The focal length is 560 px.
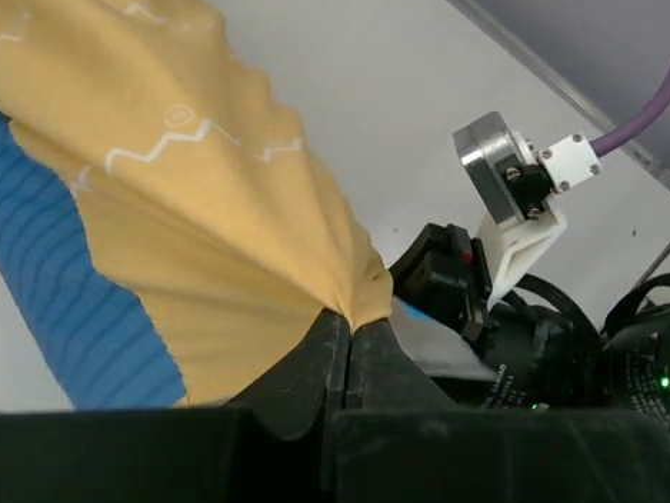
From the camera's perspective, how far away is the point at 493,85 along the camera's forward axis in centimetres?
69.7

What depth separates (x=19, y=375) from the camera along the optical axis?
572mm

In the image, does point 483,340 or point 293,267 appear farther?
point 483,340

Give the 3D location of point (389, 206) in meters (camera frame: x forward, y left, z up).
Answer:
(0.640, -0.063, 0.052)

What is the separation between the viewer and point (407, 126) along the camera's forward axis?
0.673m

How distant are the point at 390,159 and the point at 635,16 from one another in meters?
0.319

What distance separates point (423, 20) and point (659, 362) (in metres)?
0.625

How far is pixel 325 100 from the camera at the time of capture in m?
0.679

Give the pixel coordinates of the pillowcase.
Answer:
(179,180)

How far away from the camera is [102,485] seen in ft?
0.108

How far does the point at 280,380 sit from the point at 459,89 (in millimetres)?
665

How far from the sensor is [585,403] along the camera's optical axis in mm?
243

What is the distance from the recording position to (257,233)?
15.1 centimetres

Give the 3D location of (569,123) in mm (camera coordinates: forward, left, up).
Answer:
(685, -298, 163)

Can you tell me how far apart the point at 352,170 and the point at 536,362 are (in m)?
0.431

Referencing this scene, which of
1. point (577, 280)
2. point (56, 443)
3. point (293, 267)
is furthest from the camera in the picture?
point (577, 280)

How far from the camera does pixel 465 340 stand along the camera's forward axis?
0.242 meters

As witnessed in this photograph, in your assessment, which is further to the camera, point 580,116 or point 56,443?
point 580,116
